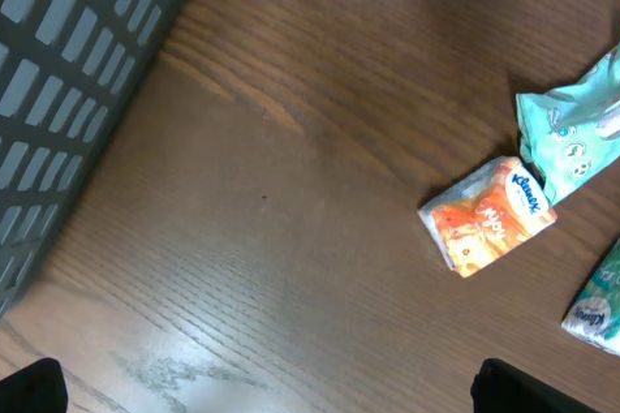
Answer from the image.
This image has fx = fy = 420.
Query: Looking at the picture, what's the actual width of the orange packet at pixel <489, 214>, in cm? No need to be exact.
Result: roughly 7 centimeters
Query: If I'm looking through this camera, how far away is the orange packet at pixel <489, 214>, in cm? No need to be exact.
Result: roughly 27 centimeters
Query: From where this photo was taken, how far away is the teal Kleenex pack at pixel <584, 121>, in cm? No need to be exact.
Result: roughly 26 centimeters
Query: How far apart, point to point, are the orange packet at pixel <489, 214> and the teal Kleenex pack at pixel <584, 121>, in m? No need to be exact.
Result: roughly 0.08 meters
